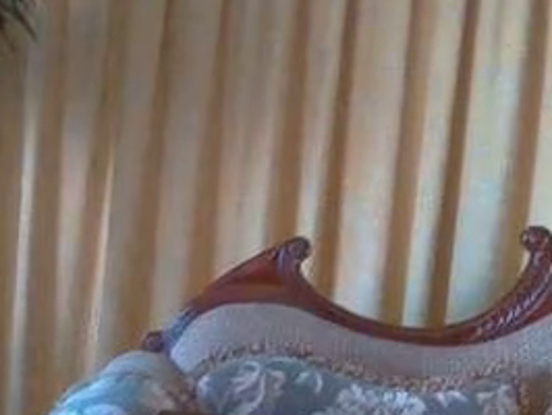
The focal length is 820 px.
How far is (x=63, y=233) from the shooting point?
8.214 feet

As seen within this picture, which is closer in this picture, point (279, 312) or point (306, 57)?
point (279, 312)

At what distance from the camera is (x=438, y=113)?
2.43 meters

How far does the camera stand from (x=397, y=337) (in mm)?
1902

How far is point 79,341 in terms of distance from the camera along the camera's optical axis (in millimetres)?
2525

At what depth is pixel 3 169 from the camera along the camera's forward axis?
2.50 metres

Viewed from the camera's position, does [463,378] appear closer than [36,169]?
Yes

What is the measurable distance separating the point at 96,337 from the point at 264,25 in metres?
1.08

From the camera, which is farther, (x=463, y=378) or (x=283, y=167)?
(x=283, y=167)

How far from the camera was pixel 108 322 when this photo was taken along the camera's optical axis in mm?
2511

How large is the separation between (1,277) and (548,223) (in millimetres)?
1656

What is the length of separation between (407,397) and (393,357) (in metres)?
0.16

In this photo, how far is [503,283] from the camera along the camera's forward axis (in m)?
2.42

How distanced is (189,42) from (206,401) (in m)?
1.21

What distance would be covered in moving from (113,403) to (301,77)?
128.6cm

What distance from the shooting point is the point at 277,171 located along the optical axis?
2463mm

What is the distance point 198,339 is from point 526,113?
1.21 m

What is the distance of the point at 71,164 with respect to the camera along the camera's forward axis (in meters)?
2.50

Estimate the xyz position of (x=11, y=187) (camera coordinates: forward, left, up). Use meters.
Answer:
(2.492, 0.813, 0.060)

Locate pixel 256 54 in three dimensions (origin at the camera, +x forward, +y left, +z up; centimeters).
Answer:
(245.6, 6.0, 45.1)

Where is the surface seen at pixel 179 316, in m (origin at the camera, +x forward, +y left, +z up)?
(1.927, 0.230, -0.259)
